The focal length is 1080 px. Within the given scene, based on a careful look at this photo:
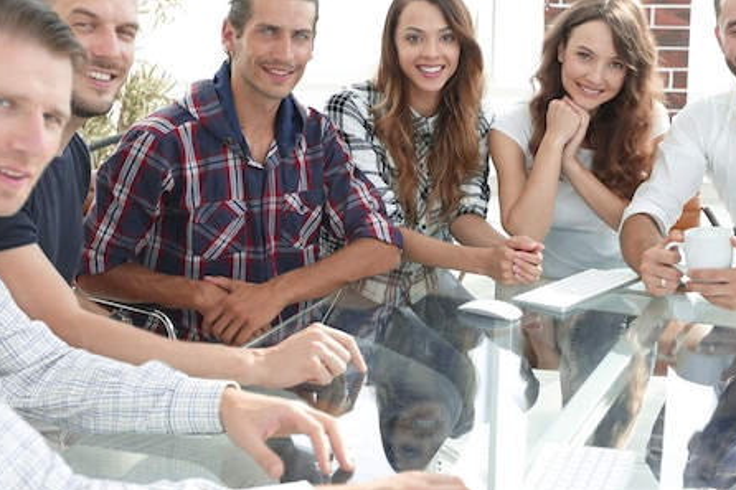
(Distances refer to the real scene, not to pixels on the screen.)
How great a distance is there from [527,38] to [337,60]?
1.06 meters

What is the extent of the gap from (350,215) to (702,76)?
124 inches

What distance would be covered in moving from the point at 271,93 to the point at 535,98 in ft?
2.67

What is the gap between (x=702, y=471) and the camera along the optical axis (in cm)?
141

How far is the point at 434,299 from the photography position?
7.14 feet

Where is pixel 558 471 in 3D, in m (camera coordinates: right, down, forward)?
(0.24, 0.29, 1.36)

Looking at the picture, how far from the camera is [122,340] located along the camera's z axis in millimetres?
1764

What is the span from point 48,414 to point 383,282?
99cm

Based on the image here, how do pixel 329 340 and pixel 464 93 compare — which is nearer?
pixel 329 340

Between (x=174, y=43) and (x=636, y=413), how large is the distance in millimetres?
4799

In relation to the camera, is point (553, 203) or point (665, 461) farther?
point (553, 203)

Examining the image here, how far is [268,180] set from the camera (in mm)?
2469

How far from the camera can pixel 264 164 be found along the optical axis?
97.7 inches

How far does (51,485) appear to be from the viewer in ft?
3.61

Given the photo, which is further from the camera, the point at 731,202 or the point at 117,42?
the point at 731,202

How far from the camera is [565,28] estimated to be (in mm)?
2903

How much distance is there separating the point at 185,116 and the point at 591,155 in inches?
44.1

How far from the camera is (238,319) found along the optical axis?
2.23 meters

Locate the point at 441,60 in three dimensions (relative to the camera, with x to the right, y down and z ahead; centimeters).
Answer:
(19, -49, 283)

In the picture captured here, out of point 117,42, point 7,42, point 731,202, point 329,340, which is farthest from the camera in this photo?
point 731,202

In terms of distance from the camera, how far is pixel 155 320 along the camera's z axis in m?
2.34

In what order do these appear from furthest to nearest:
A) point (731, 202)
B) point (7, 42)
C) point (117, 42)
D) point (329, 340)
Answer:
point (731, 202), point (117, 42), point (329, 340), point (7, 42)

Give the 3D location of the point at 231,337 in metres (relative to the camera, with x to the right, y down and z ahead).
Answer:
(-0.27, 0.18, 2.18)
